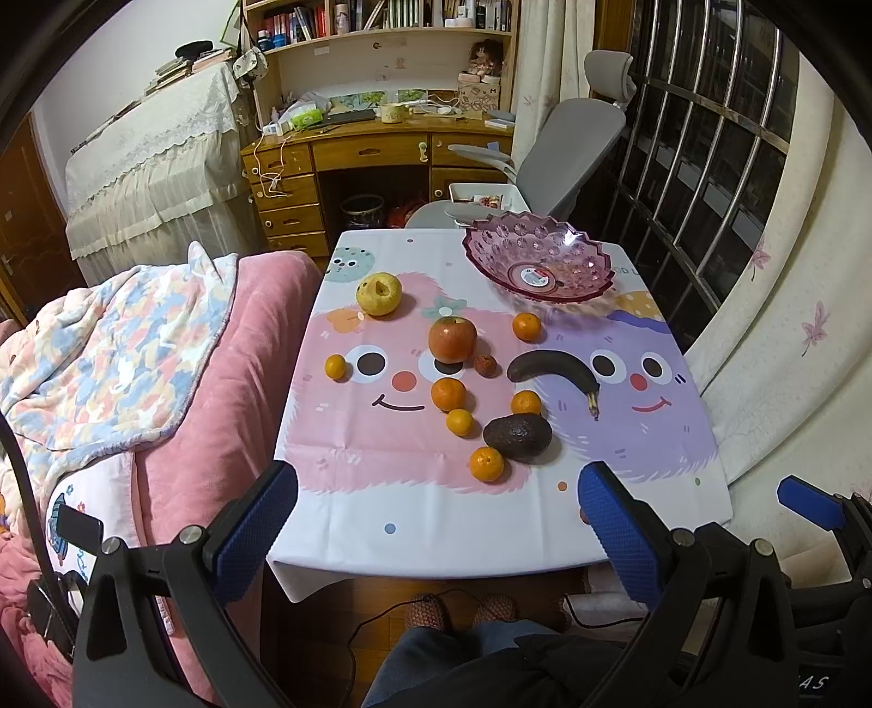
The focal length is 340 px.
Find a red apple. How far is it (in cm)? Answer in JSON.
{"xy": [452, 335], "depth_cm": 44.3}
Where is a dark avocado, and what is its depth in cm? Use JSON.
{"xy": [522, 436], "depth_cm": 36.2}
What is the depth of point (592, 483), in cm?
9.7
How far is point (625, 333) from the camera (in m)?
0.52
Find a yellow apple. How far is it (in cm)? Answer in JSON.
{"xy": [380, 291], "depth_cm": 50.9}
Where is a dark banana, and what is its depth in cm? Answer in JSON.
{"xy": [537, 362], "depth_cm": 45.6}
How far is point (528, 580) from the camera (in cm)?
84.6
